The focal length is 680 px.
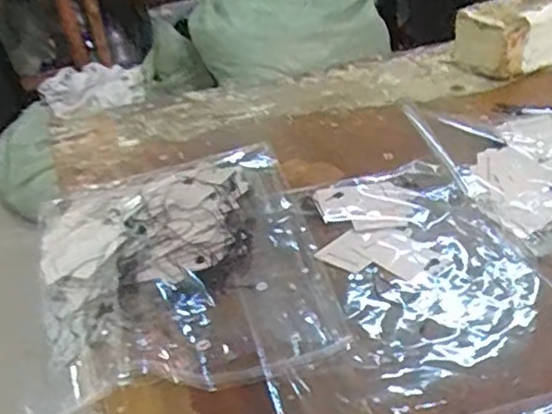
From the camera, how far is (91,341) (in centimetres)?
54.3

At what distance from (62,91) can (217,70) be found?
50.5 cm

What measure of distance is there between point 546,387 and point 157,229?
36.6 cm

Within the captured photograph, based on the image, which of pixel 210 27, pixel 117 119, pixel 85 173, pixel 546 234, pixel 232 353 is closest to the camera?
pixel 232 353

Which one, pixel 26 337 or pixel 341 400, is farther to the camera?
pixel 26 337

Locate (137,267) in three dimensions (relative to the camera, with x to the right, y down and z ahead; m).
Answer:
(-0.118, 0.054, 0.601)

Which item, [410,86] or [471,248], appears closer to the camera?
[471,248]

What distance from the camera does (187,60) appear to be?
7.384 feet

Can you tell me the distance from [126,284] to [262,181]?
195 millimetres

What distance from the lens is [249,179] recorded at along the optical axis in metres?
0.719

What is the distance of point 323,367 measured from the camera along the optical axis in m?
0.494

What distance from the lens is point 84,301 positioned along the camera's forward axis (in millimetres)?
584

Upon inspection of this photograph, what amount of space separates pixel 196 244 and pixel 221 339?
0.121 metres

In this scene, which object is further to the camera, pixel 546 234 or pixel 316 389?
pixel 546 234

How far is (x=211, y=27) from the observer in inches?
80.17

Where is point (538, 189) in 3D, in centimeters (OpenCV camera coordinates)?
(25.5, -1.8, 63.8)

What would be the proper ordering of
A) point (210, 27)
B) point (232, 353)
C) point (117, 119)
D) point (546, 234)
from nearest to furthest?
point (232, 353)
point (546, 234)
point (117, 119)
point (210, 27)

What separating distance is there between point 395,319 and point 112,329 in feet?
0.730

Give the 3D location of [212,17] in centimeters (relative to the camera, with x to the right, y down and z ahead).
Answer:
(-17.4, -54.1, 205.0)

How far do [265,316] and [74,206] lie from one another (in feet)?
0.877

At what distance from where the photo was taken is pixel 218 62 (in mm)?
2231

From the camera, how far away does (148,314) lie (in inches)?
22.23

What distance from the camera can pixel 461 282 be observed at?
1.853 ft
